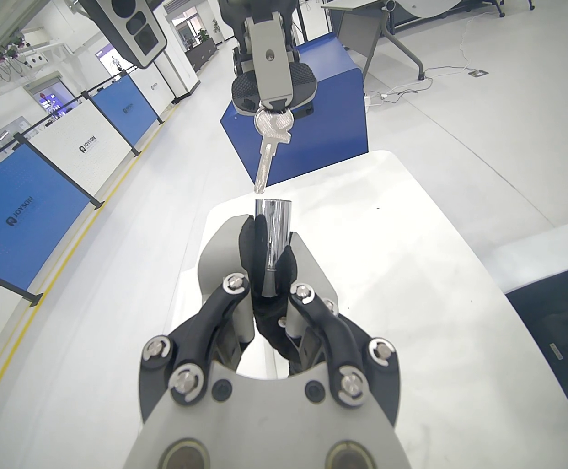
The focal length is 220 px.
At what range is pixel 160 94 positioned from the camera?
478.2 cm

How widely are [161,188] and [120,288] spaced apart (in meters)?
1.318

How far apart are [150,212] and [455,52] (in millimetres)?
3710

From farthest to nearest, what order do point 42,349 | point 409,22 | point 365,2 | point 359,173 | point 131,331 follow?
1. point 409,22
2. point 365,2
3. point 42,349
4. point 131,331
5. point 359,173

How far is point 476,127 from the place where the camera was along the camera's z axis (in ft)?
4.880

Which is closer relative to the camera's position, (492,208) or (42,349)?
(492,208)

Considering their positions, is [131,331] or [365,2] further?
[365,2]

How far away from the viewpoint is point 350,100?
23.39 inches

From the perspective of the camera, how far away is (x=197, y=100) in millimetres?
4698

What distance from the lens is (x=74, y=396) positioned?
1130 millimetres

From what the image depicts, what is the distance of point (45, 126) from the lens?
242.1 centimetres

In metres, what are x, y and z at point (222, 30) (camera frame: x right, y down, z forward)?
(-1.656, -5.599, 5.652)

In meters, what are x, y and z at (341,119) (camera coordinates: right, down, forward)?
(0.165, -0.329, 0.632)

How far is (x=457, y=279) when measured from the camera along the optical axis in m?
0.363

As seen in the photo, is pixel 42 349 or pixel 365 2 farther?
pixel 365 2

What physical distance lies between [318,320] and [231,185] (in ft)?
6.630

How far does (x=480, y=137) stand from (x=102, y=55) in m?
6.454

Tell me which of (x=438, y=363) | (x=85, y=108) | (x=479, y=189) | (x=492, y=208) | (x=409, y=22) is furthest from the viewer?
(x=409, y=22)

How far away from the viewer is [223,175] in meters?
2.153

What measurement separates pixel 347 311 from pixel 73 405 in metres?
1.767

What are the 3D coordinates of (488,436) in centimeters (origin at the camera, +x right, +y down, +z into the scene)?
(24.4, 24.0, 23.5)

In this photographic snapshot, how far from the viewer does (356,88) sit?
57.2cm

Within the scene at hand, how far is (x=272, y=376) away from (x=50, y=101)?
5.772 meters
